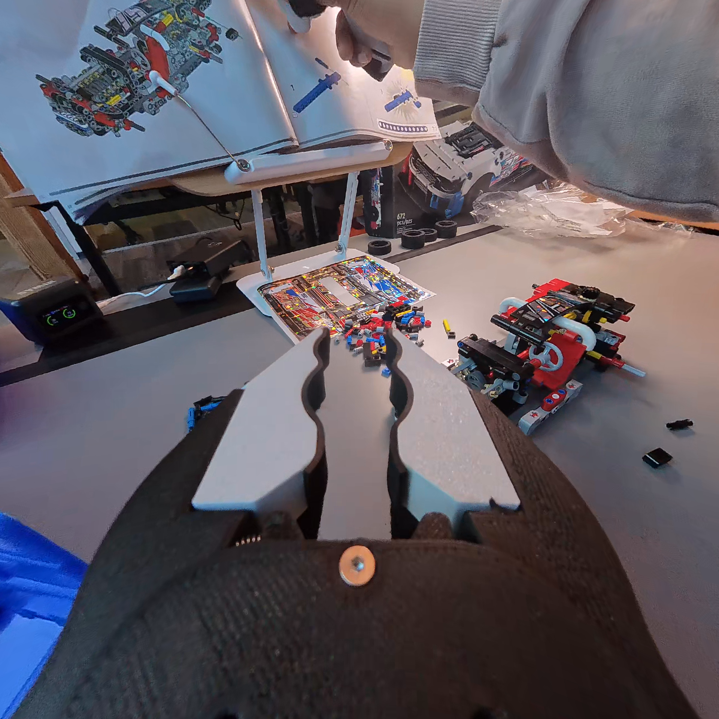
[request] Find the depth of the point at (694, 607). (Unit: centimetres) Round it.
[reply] Maybe 14 centimetres.
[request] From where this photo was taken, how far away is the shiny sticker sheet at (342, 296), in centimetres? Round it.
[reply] It's roughly 42 centimetres from the lens.
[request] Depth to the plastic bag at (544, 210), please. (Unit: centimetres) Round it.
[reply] It's 48 centimetres away.
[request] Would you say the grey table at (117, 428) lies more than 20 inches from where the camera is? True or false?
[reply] False.
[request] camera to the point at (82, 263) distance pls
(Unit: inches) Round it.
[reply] Roughly 111 inches.
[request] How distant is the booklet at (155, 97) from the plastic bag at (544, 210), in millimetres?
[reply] Best guess: 518 millimetres.
